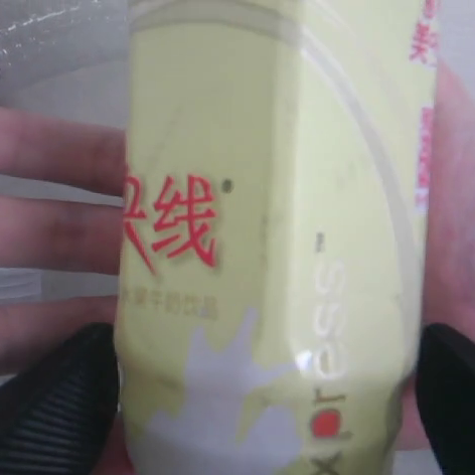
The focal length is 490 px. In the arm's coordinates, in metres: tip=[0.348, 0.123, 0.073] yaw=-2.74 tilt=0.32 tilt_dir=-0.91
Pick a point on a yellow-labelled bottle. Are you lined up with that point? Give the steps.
Yellow-labelled bottle: at (268, 201)
Where the gripper would land: (272, 361)
Gap right in the picture ≈ 0.001 m
Gap up in the picture ≈ 0.039 m
Picture right, in the arm's axes = (cos(yaw), sin(yaw)) = (cos(-2.74), sin(-2.74)) = (-0.920, -0.391)
Picture up, in the arm's axes = (-sin(yaw), cos(yaw)) = (0.391, -0.920)
Move = gap right × picture right + gap up × picture up = 0.001 × (-0.920, -0.391) + 0.039 × (0.391, -0.920) = (0.014, -0.036) m
Target = tip + move = (0.348, 0.123) + (0.014, -0.036) = (0.362, 0.087) m
Distance to move = √(0.014² + (-0.036)²) = 0.039 m
Lined up (within 0.02 m)? 0.039 ≥ 0.02, so no
